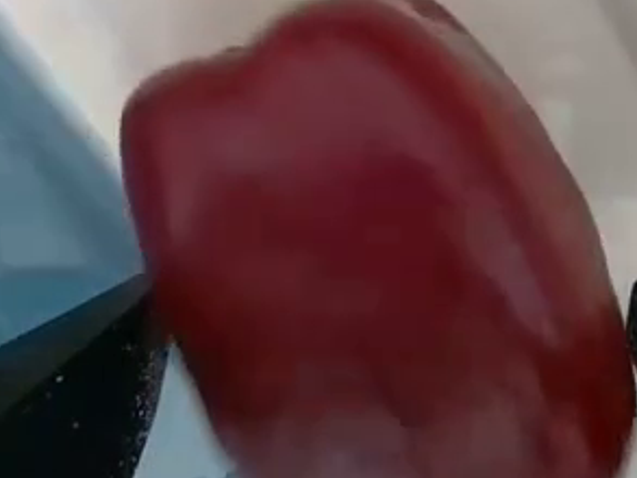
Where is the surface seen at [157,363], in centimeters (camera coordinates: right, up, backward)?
(-2.3, -1.8, -10.2)

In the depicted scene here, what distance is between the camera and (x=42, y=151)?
0.157 m

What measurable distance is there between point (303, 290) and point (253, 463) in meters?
0.028

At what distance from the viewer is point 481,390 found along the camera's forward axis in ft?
0.303

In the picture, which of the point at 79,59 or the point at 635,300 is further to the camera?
the point at 79,59

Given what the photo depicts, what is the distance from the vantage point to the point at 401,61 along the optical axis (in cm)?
8.5

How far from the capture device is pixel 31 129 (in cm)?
15.5

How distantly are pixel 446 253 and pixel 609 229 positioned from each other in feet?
0.212

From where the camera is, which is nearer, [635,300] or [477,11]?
[635,300]

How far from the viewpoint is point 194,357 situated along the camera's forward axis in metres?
0.100

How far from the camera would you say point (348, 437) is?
0.320 feet

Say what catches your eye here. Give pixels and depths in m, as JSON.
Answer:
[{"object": "red apple", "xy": [375, 357], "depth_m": 0.093}]

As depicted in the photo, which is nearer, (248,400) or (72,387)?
(72,387)

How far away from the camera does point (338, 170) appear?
0.088m

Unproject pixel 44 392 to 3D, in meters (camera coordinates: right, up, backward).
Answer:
(-0.027, -0.015, -0.071)

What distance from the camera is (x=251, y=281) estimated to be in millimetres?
93

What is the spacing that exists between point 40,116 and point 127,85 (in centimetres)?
2.3

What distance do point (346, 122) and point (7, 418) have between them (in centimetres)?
4.9
